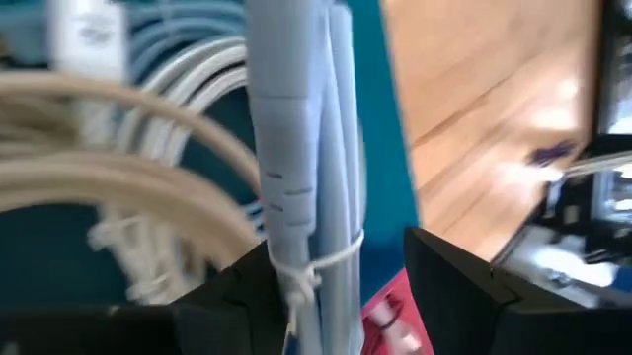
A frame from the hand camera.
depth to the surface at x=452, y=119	32.9cm.
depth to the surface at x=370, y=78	17.3cm.
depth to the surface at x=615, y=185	69.9cm.
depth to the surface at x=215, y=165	18.0cm.
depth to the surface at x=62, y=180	11.9cm.
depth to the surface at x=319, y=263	7.6cm.
